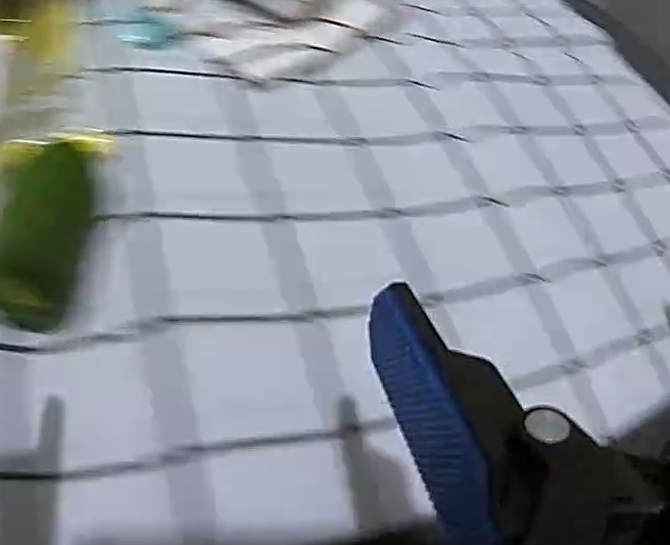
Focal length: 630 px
Question: Find the dark green packet. Give the pixel, then the depth in inches.
Answer: (x=39, y=237), 6.0 inches

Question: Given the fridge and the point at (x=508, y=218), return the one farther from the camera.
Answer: Not in frame.

